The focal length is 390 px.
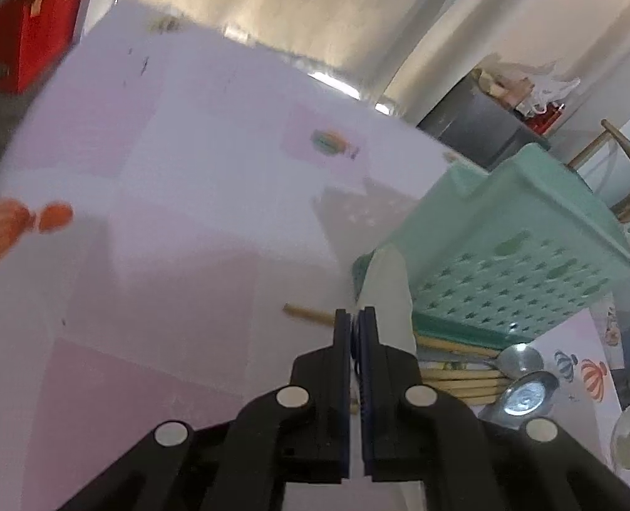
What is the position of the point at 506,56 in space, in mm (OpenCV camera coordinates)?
(817, -857, 1368)

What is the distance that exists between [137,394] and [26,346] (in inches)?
2.55

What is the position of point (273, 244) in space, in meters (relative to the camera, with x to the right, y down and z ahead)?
(-0.029, -0.008, 0.277)

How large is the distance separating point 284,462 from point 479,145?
1669mm

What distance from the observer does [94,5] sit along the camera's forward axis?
3.017ft

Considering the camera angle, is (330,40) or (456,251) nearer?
(456,251)

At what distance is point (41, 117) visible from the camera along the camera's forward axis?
22.6cm

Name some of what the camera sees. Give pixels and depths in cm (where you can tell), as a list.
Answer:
- basket (505, 259): 22.2 cm
- red bag (35, 28)
- chopsticks (471, 384): 27.8 cm

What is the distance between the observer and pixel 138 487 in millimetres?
57

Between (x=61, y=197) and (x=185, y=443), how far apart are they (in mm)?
207

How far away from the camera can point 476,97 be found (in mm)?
1318

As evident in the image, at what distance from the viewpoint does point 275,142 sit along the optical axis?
34.3cm

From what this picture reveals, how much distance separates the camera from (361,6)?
1.263m

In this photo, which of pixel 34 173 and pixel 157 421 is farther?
pixel 34 173

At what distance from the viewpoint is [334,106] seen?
0.436 m

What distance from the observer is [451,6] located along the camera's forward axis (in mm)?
1198

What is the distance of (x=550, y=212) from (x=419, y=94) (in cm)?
152.6

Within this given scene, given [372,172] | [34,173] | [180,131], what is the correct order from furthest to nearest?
[372,172] > [180,131] > [34,173]
